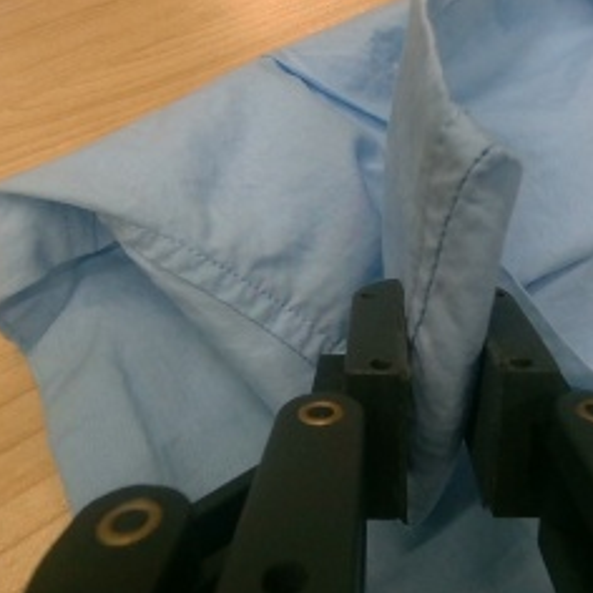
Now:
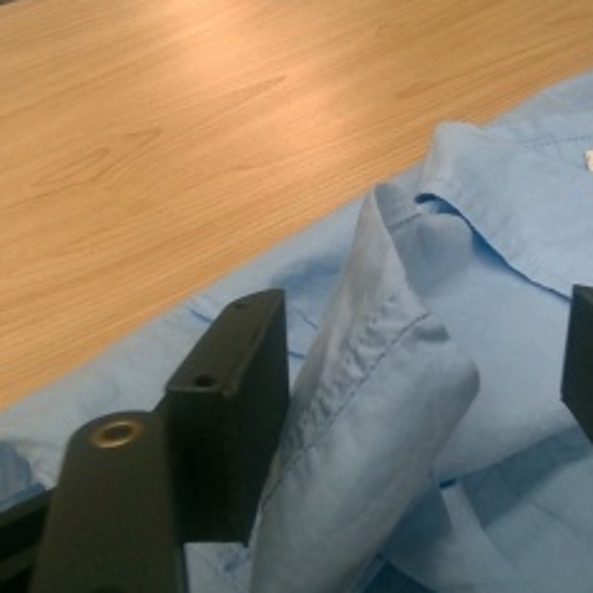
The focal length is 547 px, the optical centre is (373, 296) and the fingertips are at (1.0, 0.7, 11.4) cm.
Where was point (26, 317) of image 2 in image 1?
[84, 126]
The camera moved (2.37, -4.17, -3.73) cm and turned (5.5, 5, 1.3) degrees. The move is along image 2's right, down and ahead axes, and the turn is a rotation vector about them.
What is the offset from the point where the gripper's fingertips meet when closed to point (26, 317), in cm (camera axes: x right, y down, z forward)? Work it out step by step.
Same point in image 1: (84, 126)
Lens distortion: small
Corrected for the turn = (84, 126) rotated by (-5.5, -5, -1.3) degrees = (25, 182)
Parallax in y = 182 - 317 = -135 px
Pixels from centre = 182 - 296 = -114 px
Depth = (focal length × move down - pixels from centre × move ahead) / parallax = (547 × (-4.17) - (-114) × (-3.73)) / (-135) = (-2280.99 - 425.22) / (-135) = -2706.21 / (-135) = 20.0 cm
Right of the camera = (x - centre x) × depth / focal length = (26 - 373) × 20.0 / 547 = -12.7 cm
Down from the camera = (y - centre y) × depth / focal length = (317 - 296) × 20.0 / 547 = 0.8 cm
From the fingertips = (right, down, depth) - fingertips = (-12.7, 0.8, 20.0) - (1.0, 0.7, 11.4) = (-13.7, 0.1, 8.6) cm
Between the fingers? no
